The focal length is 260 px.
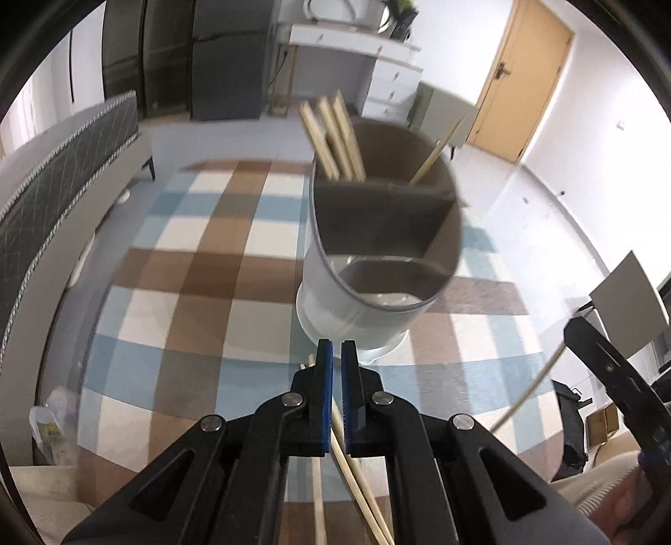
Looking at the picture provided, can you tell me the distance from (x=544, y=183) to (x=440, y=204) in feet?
10.097

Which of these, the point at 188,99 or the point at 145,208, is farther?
the point at 188,99

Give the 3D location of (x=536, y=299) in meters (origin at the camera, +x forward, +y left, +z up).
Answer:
(0.895, -0.900, -0.063)

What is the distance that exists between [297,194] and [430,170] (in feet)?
0.822

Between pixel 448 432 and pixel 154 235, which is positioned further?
pixel 154 235

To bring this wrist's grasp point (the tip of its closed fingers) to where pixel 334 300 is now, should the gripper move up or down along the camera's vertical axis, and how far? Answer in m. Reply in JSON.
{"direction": "up", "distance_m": 0.025}

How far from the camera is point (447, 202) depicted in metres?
0.174

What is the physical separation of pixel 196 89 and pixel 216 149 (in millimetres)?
607

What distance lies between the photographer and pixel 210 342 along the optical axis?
8.83 inches

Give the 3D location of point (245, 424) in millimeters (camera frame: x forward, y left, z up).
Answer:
(70, 28, -44)

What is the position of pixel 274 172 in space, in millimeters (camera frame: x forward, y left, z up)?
(412, 105, 197)

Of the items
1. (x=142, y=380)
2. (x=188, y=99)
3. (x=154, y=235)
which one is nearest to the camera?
(x=142, y=380)

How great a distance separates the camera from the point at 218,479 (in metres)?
0.049

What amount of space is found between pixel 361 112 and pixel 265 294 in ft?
5.851

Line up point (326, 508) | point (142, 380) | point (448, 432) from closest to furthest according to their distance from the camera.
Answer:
point (448, 432) → point (326, 508) → point (142, 380)

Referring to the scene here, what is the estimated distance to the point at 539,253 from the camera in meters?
1.148

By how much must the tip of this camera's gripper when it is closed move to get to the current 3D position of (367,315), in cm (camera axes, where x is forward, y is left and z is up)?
(3.7, -2.1, 1.5)

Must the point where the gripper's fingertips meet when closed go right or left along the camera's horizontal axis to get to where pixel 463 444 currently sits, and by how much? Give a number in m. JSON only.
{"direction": "right", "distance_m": 0.036}

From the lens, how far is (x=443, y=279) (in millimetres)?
169

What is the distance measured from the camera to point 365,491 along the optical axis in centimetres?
16.7

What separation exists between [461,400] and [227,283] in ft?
0.929

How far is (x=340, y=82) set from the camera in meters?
1.649

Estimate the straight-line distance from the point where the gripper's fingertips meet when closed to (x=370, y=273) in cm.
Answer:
6.3

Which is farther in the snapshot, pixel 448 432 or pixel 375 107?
pixel 375 107

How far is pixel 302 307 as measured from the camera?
23.3 cm

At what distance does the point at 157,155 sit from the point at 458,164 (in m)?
1.950

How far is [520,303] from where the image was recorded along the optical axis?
13.37 inches
